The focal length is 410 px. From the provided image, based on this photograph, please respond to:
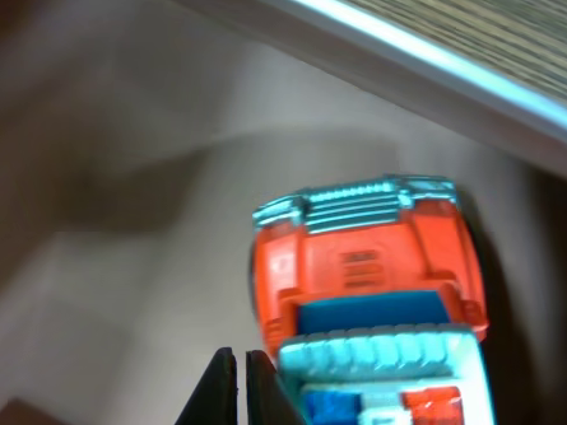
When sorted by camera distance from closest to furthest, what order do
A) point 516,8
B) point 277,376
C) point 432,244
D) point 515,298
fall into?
point 277,376 < point 432,244 < point 516,8 < point 515,298

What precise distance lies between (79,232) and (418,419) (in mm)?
135

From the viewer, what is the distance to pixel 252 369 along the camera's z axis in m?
0.08

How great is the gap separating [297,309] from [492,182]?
8.0cm

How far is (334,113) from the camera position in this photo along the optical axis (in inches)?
5.35

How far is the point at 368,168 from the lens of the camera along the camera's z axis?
0.14m

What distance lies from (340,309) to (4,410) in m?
0.18

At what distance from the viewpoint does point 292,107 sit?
13.7 cm

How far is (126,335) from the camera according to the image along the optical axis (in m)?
0.17

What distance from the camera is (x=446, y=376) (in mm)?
83

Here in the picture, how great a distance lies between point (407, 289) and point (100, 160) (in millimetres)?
115

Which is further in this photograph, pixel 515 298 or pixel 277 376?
pixel 515 298

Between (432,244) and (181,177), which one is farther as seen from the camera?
(181,177)

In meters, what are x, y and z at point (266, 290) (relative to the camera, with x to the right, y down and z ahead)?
(-0.004, 0.020, 0.106)

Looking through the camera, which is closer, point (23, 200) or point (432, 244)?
point (432, 244)

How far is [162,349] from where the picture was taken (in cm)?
16.7

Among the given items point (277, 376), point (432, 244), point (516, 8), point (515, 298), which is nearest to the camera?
point (277, 376)

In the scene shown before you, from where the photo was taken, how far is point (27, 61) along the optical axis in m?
0.14

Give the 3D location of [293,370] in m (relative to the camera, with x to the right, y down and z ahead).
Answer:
(0.002, 0.032, 0.084)

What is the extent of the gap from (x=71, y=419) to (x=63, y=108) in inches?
5.55

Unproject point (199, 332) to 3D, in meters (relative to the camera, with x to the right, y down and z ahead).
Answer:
(-0.034, 0.048, 0.163)

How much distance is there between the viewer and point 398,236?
0.332 ft

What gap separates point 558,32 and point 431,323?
9.6cm
